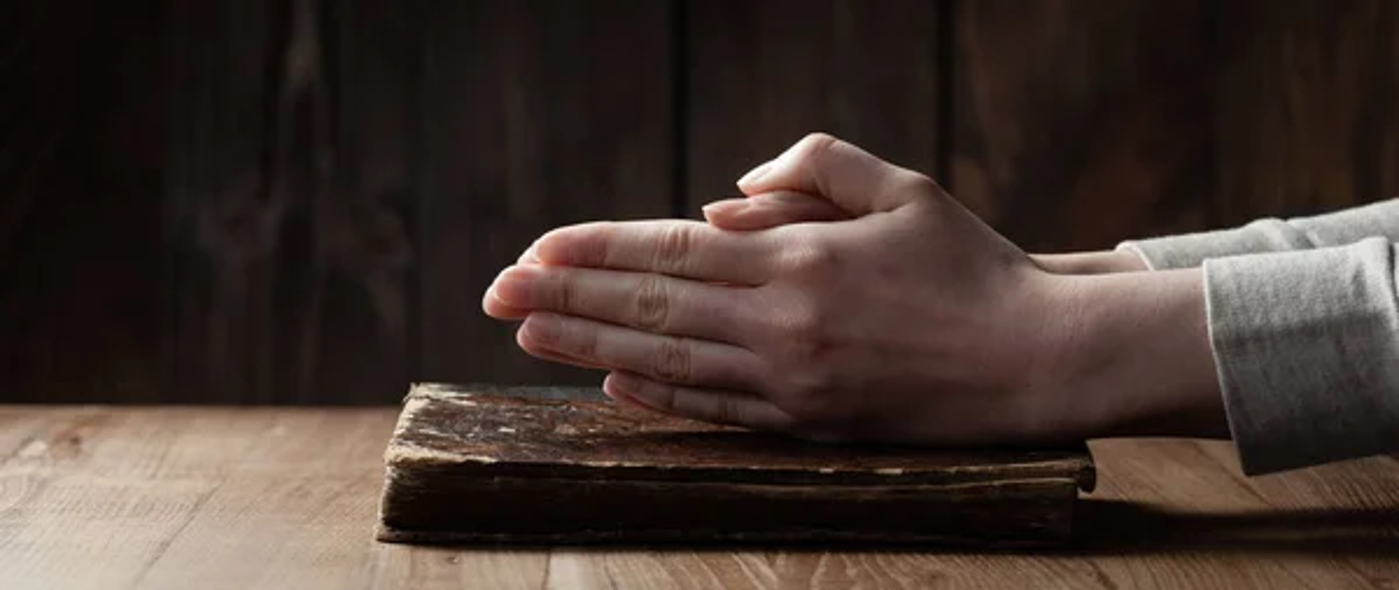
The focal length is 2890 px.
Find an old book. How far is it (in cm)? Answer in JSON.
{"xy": [693, 483], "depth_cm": 91.7}
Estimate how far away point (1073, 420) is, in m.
0.96
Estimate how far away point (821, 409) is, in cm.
98.1
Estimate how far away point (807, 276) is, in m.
0.98
